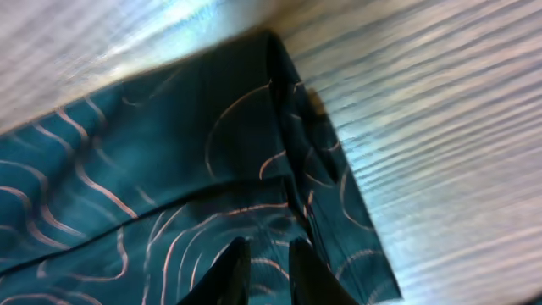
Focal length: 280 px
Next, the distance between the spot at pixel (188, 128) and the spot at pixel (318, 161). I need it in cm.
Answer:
Best guess: 5.6 cm.
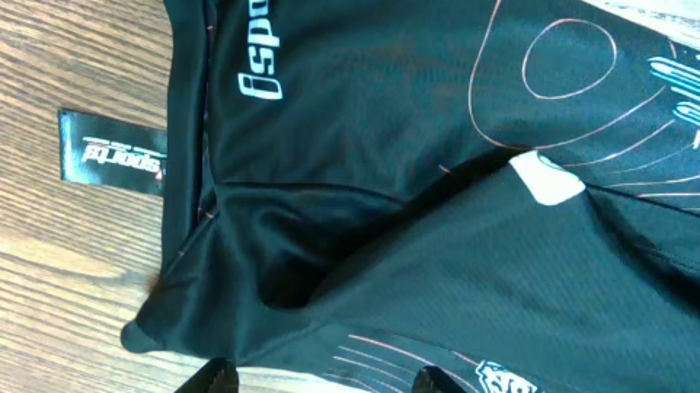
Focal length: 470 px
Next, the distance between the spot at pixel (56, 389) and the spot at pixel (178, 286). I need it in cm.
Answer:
Best guess: 12.9 cm.
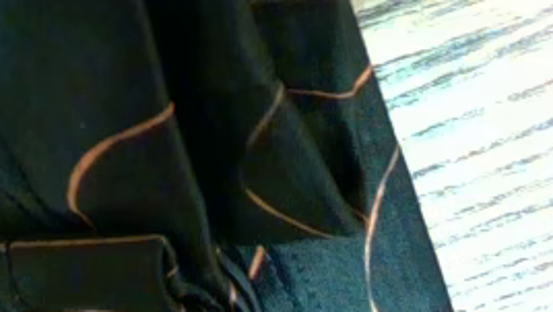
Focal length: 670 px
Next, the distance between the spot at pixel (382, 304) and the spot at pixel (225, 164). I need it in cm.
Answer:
Best guess: 3.4 cm.
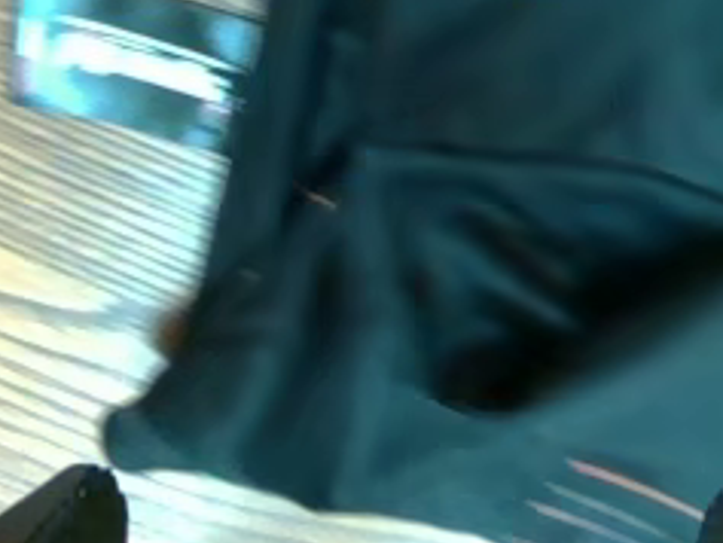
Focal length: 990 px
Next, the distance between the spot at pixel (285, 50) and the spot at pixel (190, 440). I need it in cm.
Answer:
Best guess: 8.7 cm.
